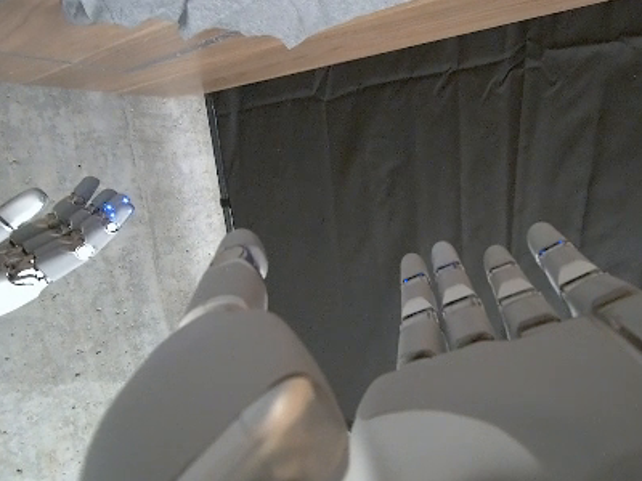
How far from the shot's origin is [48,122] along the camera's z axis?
0.812m

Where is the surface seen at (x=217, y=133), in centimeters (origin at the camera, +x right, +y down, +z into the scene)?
(-26.2, -25.5, 100.0)

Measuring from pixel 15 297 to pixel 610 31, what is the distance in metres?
0.726

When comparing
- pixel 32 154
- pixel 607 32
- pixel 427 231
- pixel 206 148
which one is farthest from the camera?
pixel 206 148

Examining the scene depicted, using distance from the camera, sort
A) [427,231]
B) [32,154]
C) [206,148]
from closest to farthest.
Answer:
[427,231]
[32,154]
[206,148]

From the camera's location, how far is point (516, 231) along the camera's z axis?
55.9 centimetres

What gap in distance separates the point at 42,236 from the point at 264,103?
1.990 feet

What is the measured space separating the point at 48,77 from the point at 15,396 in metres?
0.583

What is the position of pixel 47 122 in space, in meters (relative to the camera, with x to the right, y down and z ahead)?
(-0.535, -0.213, 0.810)

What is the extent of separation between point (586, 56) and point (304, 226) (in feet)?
1.995

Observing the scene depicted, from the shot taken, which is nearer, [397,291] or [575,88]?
[575,88]

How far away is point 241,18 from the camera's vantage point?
46.0cm

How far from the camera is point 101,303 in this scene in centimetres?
90.5

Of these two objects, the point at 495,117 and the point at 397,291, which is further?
the point at 397,291

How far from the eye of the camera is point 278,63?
0.722 metres

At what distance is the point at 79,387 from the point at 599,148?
1120 mm

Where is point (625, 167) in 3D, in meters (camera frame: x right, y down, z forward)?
(0.431, -0.096, 0.454)

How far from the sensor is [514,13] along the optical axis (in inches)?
18.82

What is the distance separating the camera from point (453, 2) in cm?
44.8

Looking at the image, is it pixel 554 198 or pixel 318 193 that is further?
pixel 318 193

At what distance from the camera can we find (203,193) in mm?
1066

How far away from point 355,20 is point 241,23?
0.149 metres

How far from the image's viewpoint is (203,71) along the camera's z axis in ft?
2.449
